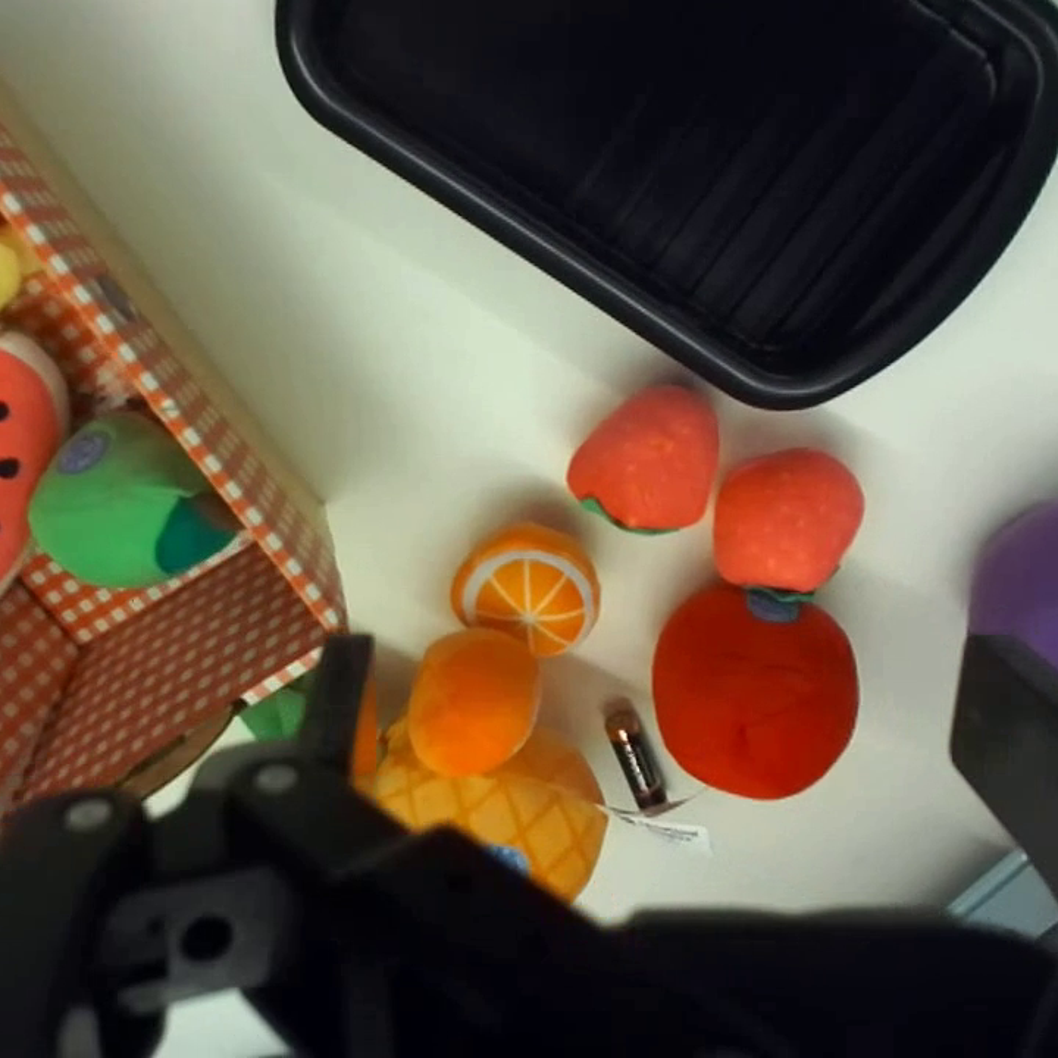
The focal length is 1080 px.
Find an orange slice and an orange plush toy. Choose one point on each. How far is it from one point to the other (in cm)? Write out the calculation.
Orange slice: at (528, 592), depth ≈ 41.5 cm
Orange plush toy: at (789, 509), depth ≈ 38.9 cm
Offset across the image ≈ 9.8 cm
Depth offset = 41.5 − 38.9 = 2.6 cm
Straight-line distance = √(offset across the image² + depth offset²) = √(9.8² + 2.6²) = 10.1 cm
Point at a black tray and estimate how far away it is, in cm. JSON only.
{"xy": [763, 163], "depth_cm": 38.4}
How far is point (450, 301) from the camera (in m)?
0.417
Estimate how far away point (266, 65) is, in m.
0.390
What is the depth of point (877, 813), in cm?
48.9
